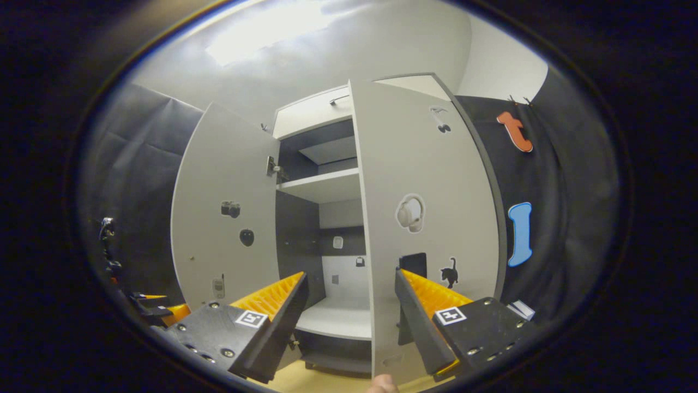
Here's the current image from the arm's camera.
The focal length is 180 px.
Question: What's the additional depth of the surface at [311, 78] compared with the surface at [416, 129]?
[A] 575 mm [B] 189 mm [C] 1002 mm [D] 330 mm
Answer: [C] 1002 mm

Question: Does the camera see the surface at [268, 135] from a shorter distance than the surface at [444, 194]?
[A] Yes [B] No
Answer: [B] No

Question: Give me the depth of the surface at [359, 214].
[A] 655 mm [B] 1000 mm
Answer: [A] 655 mm

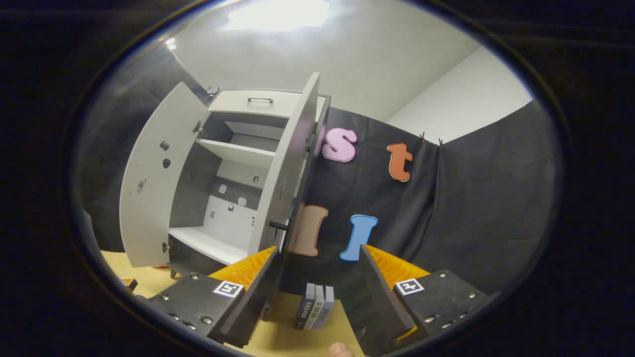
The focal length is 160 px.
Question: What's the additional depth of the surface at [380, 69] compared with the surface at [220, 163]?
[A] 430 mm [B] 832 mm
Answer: [A] 430 mm

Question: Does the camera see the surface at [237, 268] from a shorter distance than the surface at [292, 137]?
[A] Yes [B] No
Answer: [A] Yes

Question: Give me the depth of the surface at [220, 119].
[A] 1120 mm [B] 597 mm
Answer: [B] 597 mm

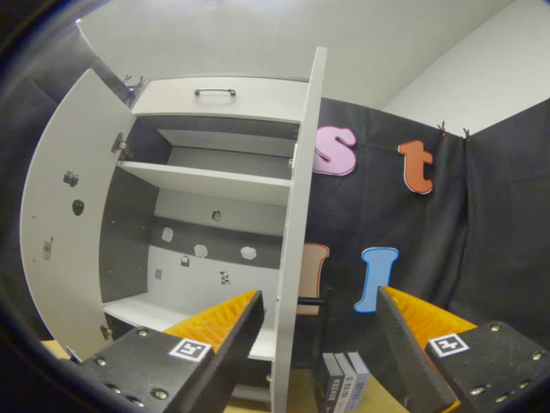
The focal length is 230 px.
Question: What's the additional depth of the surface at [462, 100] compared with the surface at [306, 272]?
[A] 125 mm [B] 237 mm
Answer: [A] 125 mm

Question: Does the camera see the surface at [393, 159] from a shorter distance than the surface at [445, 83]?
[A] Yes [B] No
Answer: [A] Yes

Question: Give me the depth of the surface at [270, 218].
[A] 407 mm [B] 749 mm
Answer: [B] 749 mm

